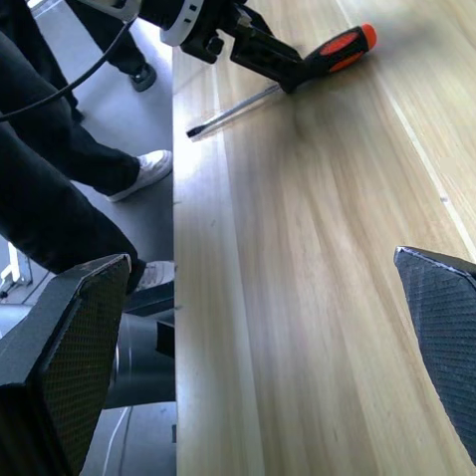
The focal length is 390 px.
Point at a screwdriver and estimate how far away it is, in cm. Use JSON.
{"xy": [340, 52], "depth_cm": 32.4}
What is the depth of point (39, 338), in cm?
6.4
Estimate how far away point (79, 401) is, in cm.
7.0
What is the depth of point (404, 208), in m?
0.244
